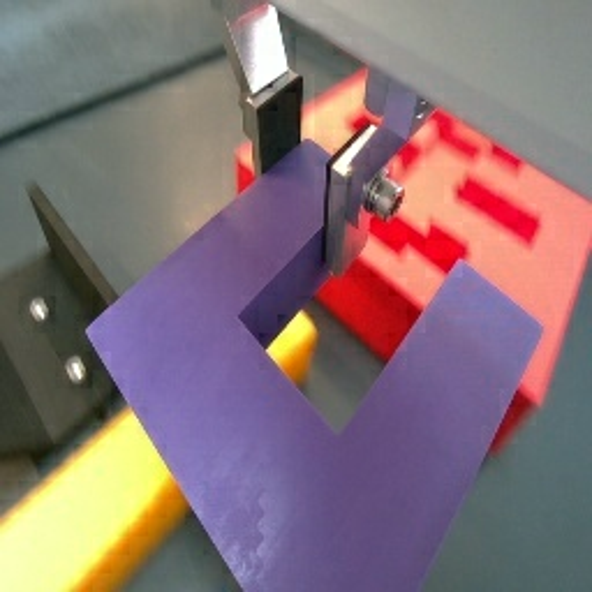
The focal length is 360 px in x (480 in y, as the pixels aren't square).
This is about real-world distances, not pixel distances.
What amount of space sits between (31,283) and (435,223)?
292 millimetres

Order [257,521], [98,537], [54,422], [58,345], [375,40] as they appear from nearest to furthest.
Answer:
[375,40], [257,521], [98,537], [54,422], [58,345]

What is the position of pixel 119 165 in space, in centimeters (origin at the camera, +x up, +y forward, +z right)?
(9.5, 34.9, -16.6)

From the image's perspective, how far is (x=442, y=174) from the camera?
310 millimetres

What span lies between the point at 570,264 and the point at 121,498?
0.29 m

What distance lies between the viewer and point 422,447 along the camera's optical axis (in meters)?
0.10

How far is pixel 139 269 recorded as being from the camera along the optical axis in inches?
11.11

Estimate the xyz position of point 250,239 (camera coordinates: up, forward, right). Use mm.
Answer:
(16, 138, -15)

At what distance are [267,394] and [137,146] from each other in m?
0.33

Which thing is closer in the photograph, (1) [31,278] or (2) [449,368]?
(2) [449,368]

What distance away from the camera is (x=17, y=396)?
0.21 meters

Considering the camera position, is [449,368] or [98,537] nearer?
[449,368]

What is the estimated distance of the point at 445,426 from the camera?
104 mm

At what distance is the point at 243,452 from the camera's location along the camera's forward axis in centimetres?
10.1

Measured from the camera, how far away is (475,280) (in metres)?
0.13

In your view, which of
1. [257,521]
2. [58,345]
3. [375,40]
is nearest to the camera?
[375,40]

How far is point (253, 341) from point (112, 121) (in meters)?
0.36

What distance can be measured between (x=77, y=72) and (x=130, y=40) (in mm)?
71

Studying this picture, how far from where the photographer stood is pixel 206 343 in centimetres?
11.6

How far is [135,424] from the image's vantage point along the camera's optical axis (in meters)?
0.18

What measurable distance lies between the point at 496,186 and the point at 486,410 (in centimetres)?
23.3

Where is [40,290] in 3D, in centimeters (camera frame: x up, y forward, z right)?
(0.3, 25.4, -17.7)

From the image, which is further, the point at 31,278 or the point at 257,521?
the point at 31,278
